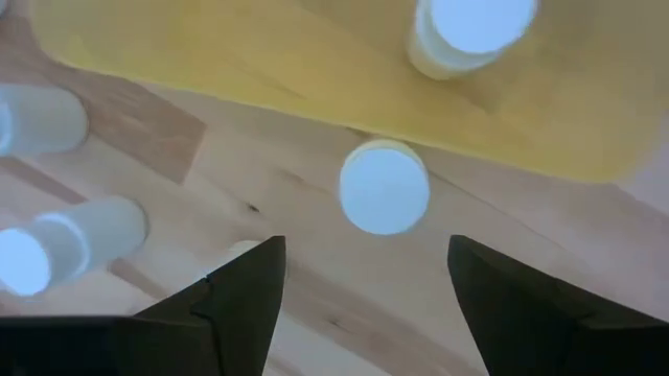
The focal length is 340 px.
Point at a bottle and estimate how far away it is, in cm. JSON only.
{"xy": [75, 238], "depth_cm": 18.0}
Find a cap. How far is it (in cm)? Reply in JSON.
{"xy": [384, 184], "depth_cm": 13.4}
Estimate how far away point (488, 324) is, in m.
0.082
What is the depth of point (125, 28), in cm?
20.6
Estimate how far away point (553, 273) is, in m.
0.202
